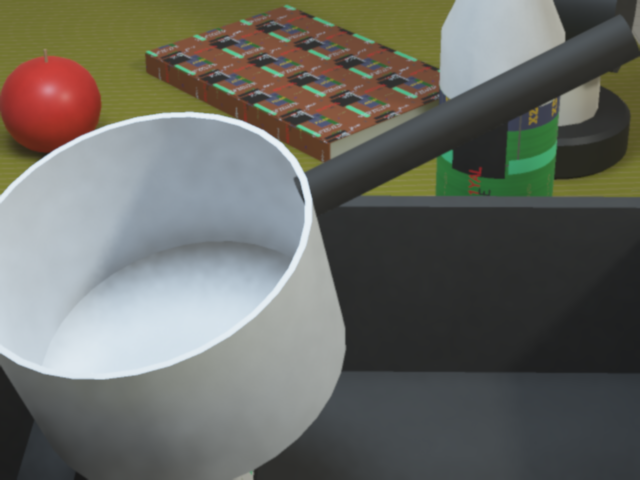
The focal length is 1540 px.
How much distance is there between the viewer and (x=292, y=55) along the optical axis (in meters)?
1.338

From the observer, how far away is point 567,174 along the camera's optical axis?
3.845 ft

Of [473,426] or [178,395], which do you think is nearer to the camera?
[178,395]

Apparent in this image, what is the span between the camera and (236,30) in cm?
138.8

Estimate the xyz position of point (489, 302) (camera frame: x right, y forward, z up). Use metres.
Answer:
(0.102, 0.927, -0.038)

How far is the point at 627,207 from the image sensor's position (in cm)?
89.3

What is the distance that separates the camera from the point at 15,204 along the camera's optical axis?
77.3cm

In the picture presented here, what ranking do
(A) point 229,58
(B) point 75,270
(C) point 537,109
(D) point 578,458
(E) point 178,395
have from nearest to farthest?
(E) point 178,395
(B) point 75,270
(D) point 578,458
(C) point 537,109
(A) point 229,58

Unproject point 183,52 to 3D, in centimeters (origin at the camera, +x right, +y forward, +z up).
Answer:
(-11.9, 134.5, 16.4)

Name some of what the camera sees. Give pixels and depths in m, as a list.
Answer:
- pot (197, 260): 0.837 m

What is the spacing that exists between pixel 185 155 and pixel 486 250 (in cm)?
20.7

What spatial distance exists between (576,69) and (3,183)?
589mm

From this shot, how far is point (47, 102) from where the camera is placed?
1.175m

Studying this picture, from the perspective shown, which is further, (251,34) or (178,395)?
(251,34)

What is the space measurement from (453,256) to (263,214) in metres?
0.149

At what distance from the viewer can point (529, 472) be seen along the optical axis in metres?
0.868

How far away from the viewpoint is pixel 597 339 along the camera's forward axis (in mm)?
939

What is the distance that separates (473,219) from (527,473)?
14.9cm
